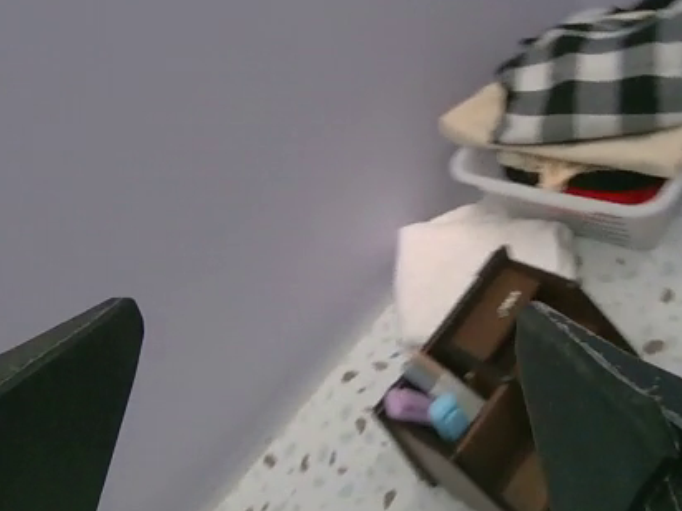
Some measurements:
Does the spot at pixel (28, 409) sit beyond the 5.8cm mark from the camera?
Yes
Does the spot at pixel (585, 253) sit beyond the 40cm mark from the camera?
Yes
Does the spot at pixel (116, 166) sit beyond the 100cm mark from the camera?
No
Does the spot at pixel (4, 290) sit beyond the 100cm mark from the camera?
No
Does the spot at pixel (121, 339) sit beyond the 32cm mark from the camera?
No
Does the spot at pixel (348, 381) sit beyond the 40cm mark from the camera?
Yes
